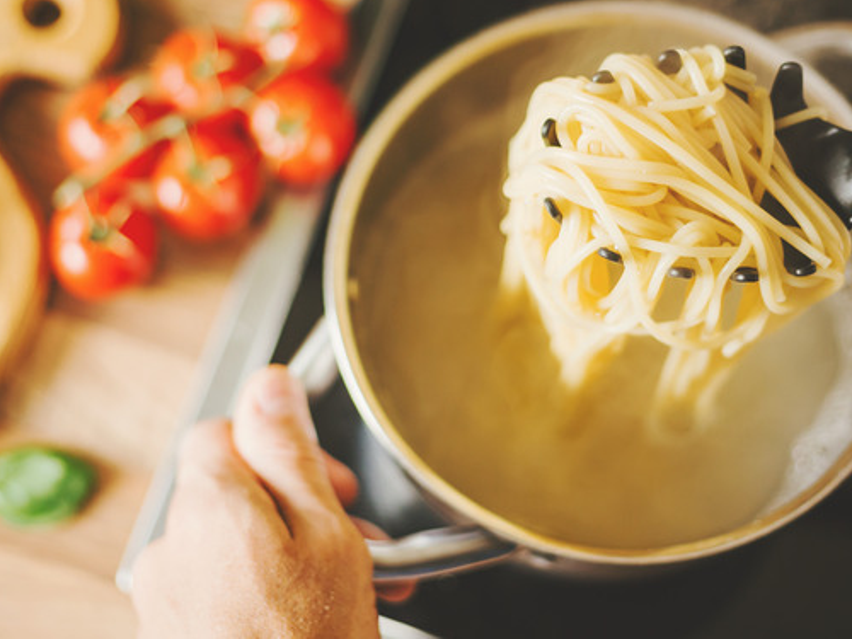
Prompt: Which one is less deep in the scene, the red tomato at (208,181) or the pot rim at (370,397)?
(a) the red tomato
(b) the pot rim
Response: b

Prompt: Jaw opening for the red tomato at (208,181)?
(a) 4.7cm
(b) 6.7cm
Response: a

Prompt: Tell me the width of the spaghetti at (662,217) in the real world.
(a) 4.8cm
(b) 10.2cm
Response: b

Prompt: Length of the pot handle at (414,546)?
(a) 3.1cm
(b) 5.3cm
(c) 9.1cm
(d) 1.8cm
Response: c

